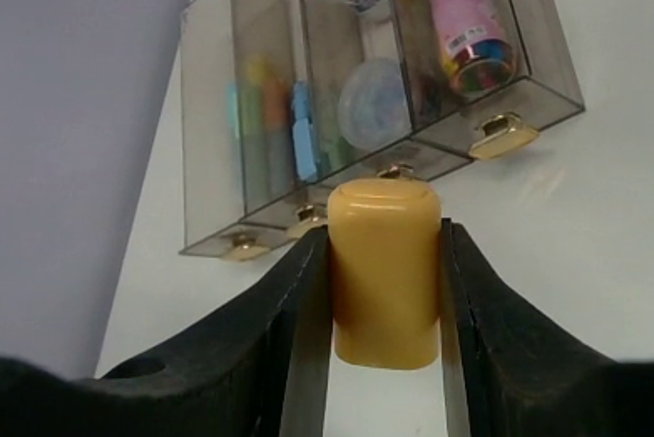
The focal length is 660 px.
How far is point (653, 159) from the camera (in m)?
0.340
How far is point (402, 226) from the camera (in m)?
0.131
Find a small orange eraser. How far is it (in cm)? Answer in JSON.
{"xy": [383, 218], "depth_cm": 13.0}
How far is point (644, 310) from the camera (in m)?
0.328
